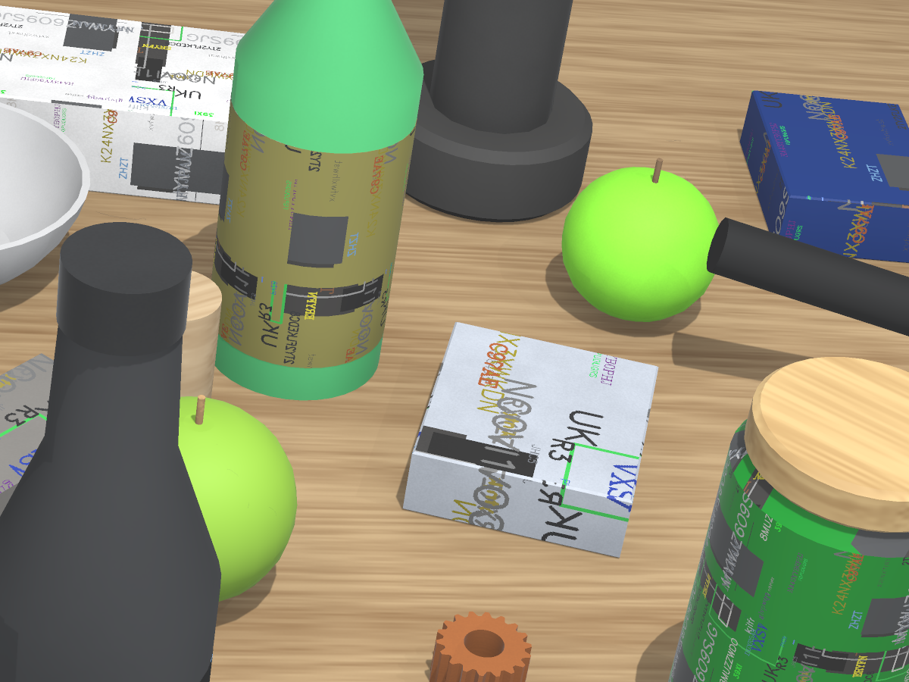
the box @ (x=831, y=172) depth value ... 105.6 centimeters
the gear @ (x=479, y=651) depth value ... 79.5 centimeters
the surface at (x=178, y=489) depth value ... 58.1 centimeters
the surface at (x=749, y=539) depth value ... 70.8 centimeters
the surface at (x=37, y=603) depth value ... 57.7 centimeters
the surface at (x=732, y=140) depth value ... 112.8 centimeters
